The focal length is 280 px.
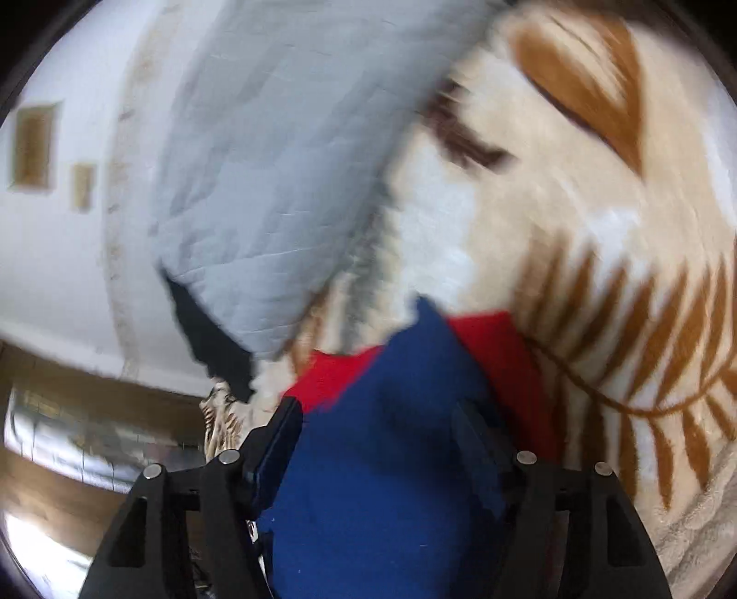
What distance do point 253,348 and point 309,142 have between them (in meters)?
0.271

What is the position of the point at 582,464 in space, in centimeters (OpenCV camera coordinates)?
(9.0, 6.0, 8.6)

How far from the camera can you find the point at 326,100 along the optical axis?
19.2 centimetres

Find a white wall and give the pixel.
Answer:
(55, 254)

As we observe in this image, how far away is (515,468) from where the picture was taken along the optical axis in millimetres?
68

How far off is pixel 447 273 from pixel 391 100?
0.159 m

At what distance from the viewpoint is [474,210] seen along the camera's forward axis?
15.9cm

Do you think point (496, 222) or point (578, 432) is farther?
point (496, 222)

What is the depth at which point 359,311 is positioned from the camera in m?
0.264

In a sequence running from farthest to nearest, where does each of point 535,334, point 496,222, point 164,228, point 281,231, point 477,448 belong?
point 164,228 > point 281,231 > point 496,222 > point 535,334 > point 477,448

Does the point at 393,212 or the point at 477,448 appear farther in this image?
the point at 393,212

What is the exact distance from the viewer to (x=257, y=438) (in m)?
0.085

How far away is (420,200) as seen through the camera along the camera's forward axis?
19.9cm

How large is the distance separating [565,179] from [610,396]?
0.349ft

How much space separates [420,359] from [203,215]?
32.3 cm

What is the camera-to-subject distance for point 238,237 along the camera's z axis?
287 millimetres

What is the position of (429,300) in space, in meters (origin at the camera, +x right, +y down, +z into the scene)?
(0.036, -0.016, 0.182)

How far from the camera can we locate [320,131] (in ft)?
0.676
